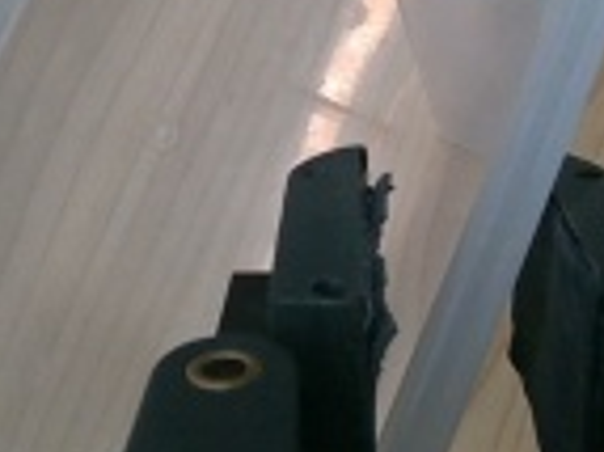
The photo places the spot at x=584, y=154 at a depth of seven inches.
Of the spot at x=78, y=221 and the spot at x=475, y=327, the one with the larger depth is the spot at x=78, y=221.
Depth-wise, of the spot at x=107, y=276 and the spot at x=568, y=310, the nearer is the spot at x=568, y=310.
The spot at x=576, y=14 lies at roughly three inches from the camera.
